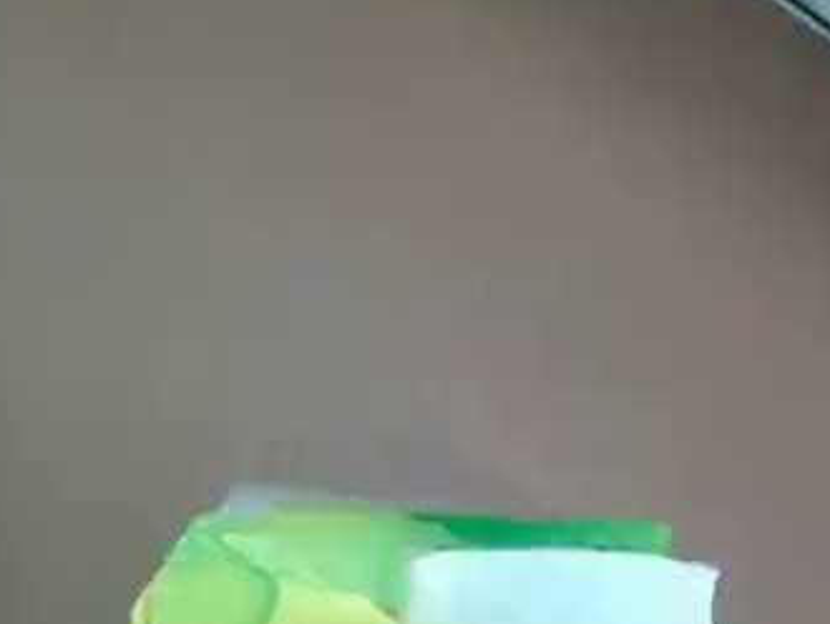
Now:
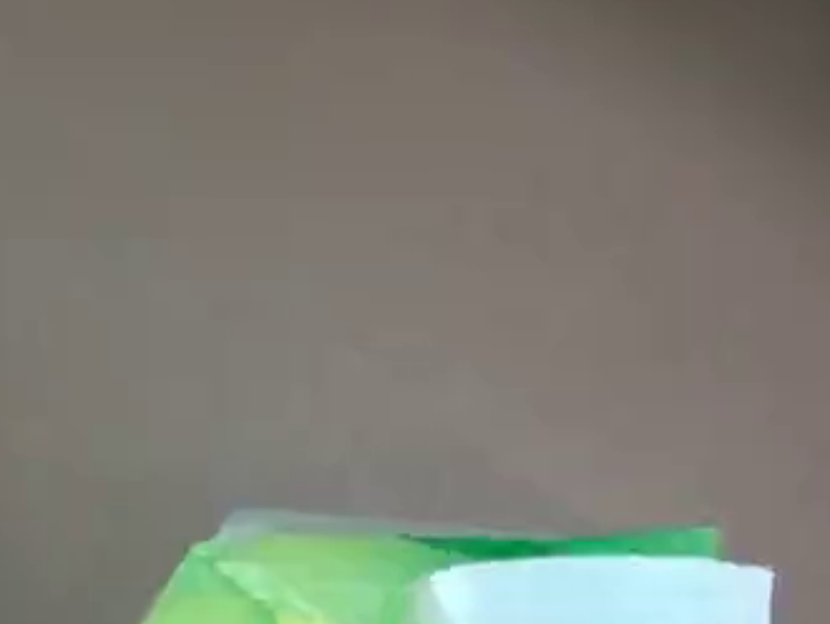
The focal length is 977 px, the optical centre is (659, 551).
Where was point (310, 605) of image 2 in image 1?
[311, 571]
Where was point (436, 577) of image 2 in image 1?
[419, 563]
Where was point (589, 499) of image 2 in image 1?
[560, 488]
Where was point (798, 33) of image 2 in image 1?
[770, 66]
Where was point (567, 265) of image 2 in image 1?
[548, 272]
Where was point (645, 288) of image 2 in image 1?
[618, 296]
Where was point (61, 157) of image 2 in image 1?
[76, 145]
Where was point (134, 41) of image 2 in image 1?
[149, 38]
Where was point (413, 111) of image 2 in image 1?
[410, 120]
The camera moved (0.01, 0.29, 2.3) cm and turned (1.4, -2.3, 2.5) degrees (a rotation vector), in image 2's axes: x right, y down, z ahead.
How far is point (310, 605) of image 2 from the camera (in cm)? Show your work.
Match in image 1: (311, 571)
Lens distortion: small
Without the rotation = (311, 571) rotated by (-1.4, 2.3, -2.5) degrees = (356, 609)
Shift in x = 356 − 310 = 46 px
Pixels from centre = 356 − 659 = -303 px
Depth = (focal length × move right − pixels from centre × move ahead) / shift = (977 × 0.01 − (-303) × 2.3) / 46 = (9.77 − (-696.9)) / 46 = 706.67 / 46 = 15.4 cm
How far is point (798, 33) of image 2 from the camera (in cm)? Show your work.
Match in image 1: (770, 66)
Lens distortion: small
Without the rotation = (770, 66) rotated by (-1.4, 2.3, -2.5) degrees = (788, 88)
Shift in y = 88 − 33 = 55 px
Pixels from centre = 88 − 551 = -463 px
Depth = (focal length × move down − pixels from centre × move ahead) / shift = (977 × 0.29 − (-463) × 2.3) / 55 = (283.33 − (-1064.9)) / 55 = 1348.23 / 55 = 24.5 cm
